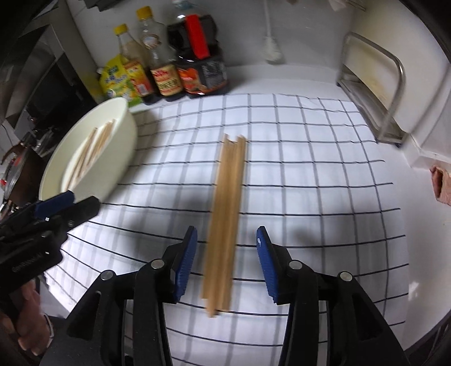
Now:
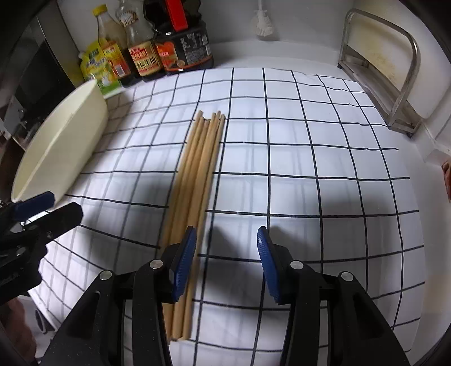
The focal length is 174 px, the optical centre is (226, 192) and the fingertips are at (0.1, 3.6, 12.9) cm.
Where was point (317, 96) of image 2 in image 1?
[318, 120]
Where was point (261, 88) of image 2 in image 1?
[273, 114]
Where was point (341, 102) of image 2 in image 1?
[338, 123]
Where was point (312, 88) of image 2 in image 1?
[314, 112]
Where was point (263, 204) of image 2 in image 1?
[280, 209]
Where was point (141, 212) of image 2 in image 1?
[186, 217]
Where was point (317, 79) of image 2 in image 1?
[318, 102]
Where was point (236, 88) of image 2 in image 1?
[254, 114]
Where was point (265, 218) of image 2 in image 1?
[281, 221]
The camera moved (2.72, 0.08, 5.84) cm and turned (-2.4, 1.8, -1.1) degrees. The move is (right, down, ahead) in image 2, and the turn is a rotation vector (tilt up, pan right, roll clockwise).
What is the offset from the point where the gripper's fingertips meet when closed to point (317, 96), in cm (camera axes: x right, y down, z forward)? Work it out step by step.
Same point in image 1: (318, 120)
Lens distortion: too large to triangulate
Depth by eye ≈ 18.9 cm
Right of the camera ≈ 12.5 cm
Down from the camera ≈ -13.2 cm
From the fingertips = (right, down, depth) − fingertips = (12.5, -13.2, 18.9) − (0.1, 3.6, 12.9) = (12.4, -16.8, 6.0) cm
Would closing now pinch that exact spot? no
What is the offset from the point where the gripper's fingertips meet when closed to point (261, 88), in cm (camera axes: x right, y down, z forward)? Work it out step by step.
Same point in image 1: (273, 114)
Lens distortion: too large to triangulate
Depth by eye ≈ 20.5 cm
Right of the camera ≈ 4.8 cm
Down from the camera ≈ -14.3 cm
From the fingertips = (right, down, depth) − fingertips = (4.8, -14.3, 20.5) − (0.1, 3.6, 12.9) = (4.7, -17.9, 7.6) cm
Would closing now pinch that exact spot? no
